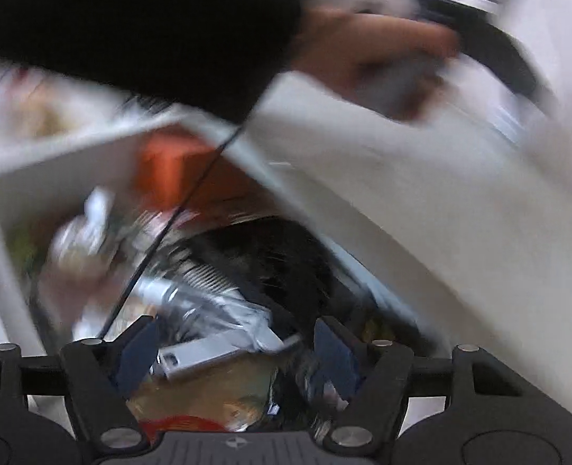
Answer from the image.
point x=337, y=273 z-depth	33 centimeters
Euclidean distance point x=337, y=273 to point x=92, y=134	24 centimeters
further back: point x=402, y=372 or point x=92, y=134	Point x=92, y=134
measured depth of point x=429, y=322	21 centimeters
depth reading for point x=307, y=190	25 centimeters
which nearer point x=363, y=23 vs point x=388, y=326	Point x=363, y=23
